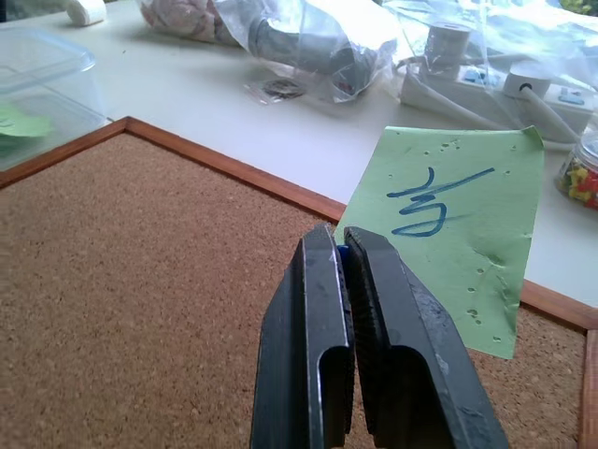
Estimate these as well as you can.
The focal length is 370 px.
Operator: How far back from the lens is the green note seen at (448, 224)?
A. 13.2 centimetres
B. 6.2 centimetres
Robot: A
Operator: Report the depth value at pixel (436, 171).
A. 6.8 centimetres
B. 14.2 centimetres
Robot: B
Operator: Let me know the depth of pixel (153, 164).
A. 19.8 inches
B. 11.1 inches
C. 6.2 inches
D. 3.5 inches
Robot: B
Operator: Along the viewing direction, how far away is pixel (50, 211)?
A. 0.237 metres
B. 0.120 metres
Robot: A
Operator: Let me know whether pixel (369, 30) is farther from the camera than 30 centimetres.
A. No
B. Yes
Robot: B
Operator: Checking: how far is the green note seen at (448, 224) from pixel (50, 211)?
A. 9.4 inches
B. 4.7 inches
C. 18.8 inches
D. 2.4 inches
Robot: A
